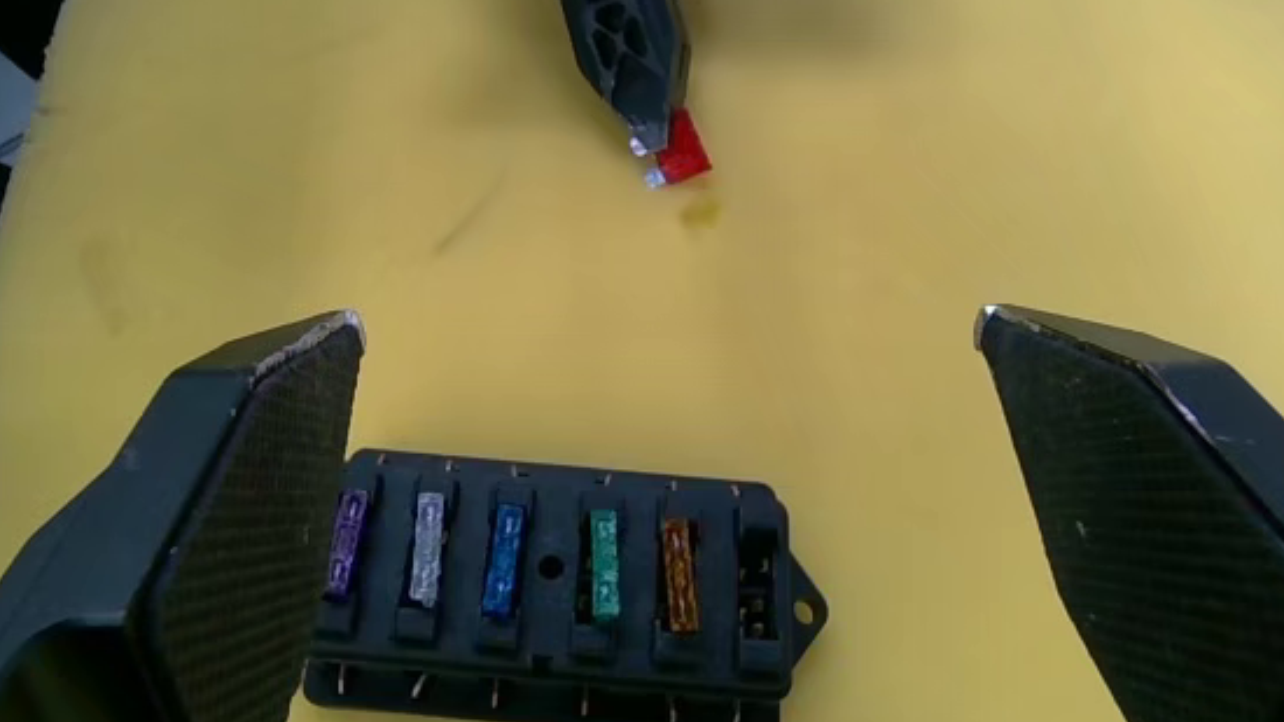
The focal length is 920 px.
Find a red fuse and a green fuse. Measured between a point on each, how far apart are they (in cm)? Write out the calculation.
Red fuse: at (680, 160), depth ≈ 24.8 cm
Green fuse: at (603, 522), depth ≈ 18.6 cm
Offset across the image ≈ 8.4 cm
Depth offset = 24.8 − 18.6 = 6.2 cm
Distance = √(offset across the image² + depth offset²) = √(8.4² + 6.2²) = 10.4 cm
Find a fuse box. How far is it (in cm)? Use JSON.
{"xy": [535, 594], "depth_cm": 18.1}
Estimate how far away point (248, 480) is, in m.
0.070
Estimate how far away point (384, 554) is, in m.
0.185
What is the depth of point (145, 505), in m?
0.062
